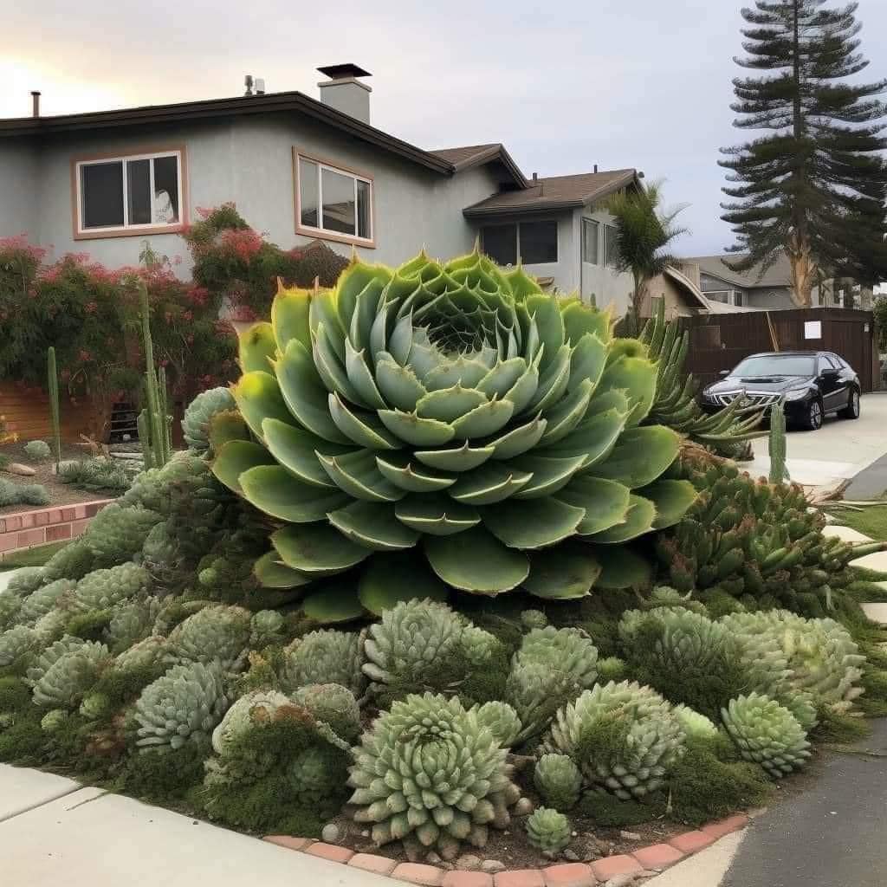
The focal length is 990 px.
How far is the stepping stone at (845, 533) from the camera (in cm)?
728.1
